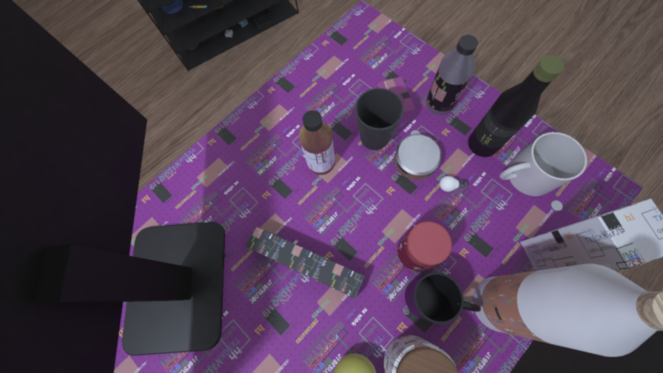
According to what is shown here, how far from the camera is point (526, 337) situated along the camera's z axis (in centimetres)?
42.8

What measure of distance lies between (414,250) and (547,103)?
1.615 metres

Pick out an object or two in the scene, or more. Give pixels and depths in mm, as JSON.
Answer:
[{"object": "cup", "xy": [377, 115], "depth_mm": 637}, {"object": "box", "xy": [602, 240], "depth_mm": 401}, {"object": "mug", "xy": [436, 298], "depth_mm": 550}]

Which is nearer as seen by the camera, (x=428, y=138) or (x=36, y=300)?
(x=36, y=300)

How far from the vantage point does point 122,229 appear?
445 millimetres

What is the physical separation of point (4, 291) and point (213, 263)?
0.310m

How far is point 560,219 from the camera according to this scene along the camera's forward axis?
587mm

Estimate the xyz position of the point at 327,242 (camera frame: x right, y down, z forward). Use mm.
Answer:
(-7, 103, 595)

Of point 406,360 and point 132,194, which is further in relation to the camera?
point 132,194

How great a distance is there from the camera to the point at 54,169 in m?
0.346

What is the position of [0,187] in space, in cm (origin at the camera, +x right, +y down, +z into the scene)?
(-29.7, 0.1, 29.0)

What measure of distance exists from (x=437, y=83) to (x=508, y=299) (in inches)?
15.01

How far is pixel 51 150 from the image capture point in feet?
1.131

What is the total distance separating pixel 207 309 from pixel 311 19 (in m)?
1.815

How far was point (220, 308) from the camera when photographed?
1.834 ft

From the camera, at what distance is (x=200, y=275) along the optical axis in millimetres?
578

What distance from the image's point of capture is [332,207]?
616 mm

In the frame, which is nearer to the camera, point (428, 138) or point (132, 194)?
point (132, 194)
